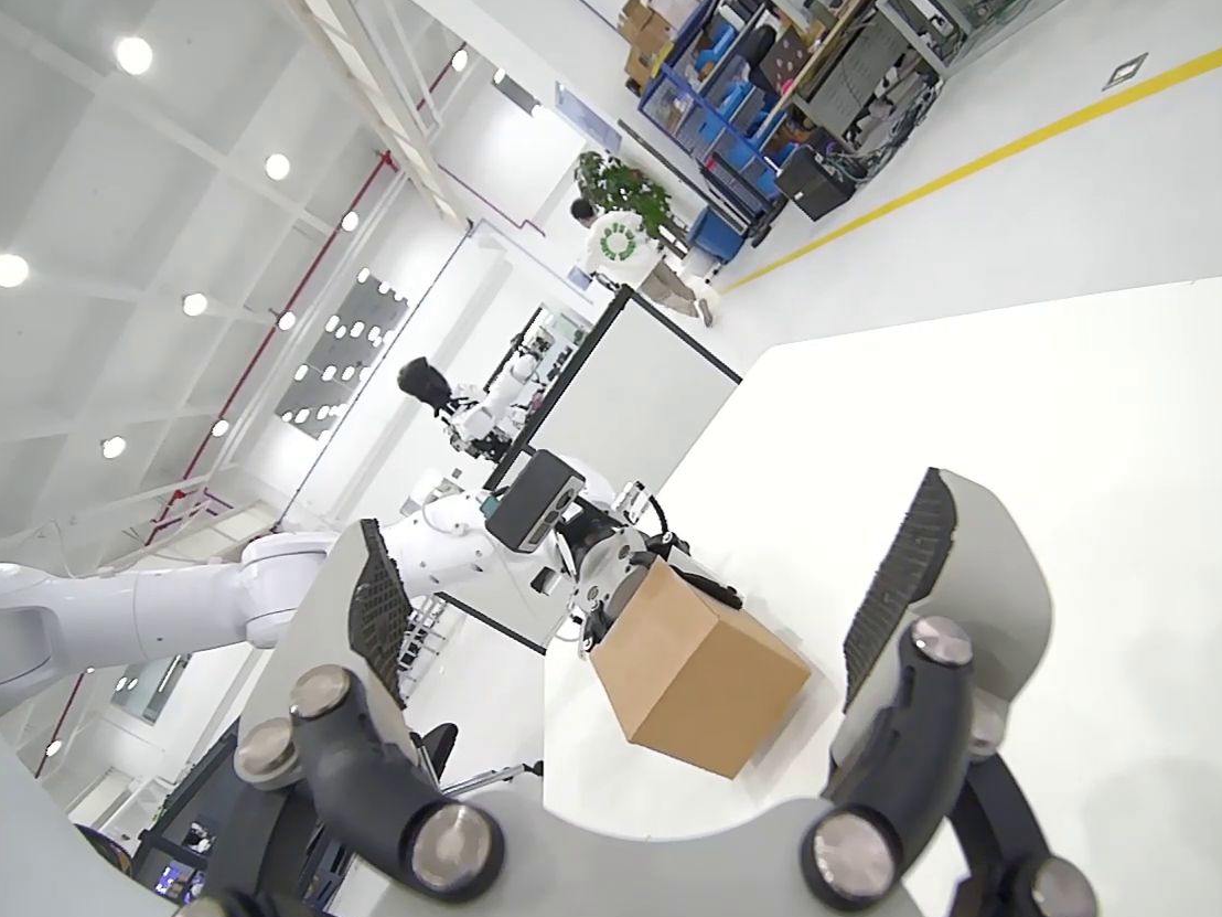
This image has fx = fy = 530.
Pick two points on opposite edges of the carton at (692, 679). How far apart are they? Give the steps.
Real size ≈ 12.4 cm
Edge pixels: (612, 628), (778, 735)
Size in pixels = √((778 − 612)² + (735 − 628)²) = 197 px
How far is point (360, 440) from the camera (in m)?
5.139
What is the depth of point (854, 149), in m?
3.165
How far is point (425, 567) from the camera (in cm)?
51.7
